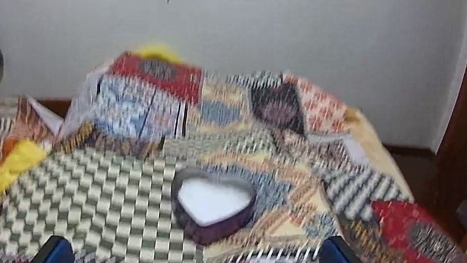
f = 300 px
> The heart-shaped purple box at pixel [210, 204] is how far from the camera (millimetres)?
~343 millimetres
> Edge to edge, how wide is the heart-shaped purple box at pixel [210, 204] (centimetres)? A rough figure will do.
~9 centimetres
